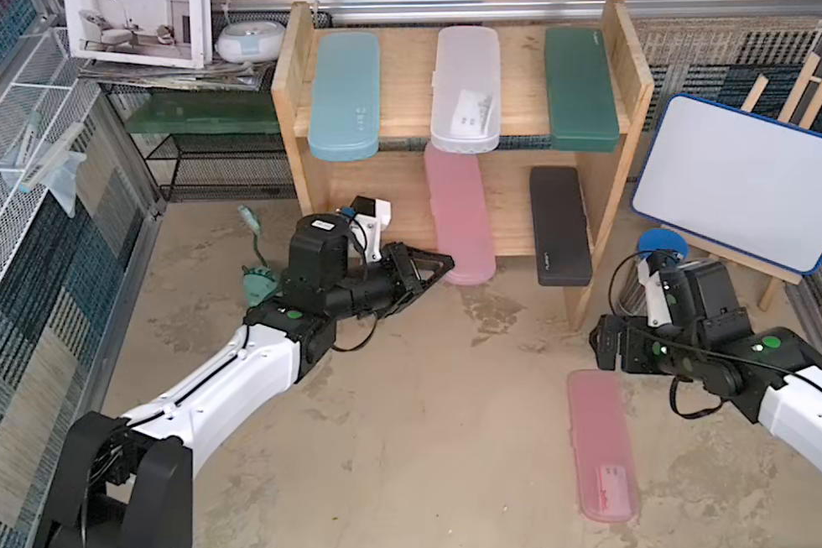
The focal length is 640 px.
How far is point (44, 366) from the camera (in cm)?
92.4
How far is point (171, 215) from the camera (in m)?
1.207
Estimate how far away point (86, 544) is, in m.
0.451
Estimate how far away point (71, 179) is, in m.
0.808
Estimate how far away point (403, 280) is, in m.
0.732
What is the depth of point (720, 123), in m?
0.961
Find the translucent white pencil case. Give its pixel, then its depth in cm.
(465, 96), 70.4 cm
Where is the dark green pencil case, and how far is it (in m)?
(582, 116), 0.699 m
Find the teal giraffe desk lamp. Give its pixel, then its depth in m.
(250, 220), 0.874 m
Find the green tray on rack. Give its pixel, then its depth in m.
(166, 112), 1.004 m
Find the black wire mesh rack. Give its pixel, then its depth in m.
(187, 164), 1.207 m
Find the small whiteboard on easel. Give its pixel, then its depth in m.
(762, 197), 0.929 m
